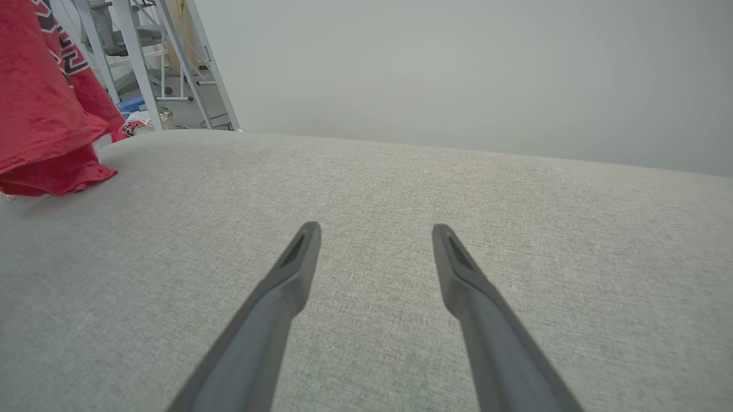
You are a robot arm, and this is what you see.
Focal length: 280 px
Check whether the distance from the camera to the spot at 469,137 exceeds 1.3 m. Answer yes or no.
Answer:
No
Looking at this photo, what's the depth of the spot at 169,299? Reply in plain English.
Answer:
I'd say 0.188 m.
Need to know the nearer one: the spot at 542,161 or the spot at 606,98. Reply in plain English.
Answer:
The spot at 542,161 is nearer.
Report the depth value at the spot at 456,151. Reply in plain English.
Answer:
That's 0.345 m.
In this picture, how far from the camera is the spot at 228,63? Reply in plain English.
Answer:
Roughly 0.681 m from the viewpoint.
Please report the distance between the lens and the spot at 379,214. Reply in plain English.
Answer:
The depth is 0.236 m.
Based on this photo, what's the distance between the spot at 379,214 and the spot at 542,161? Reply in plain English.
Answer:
Just about 0.203 m.
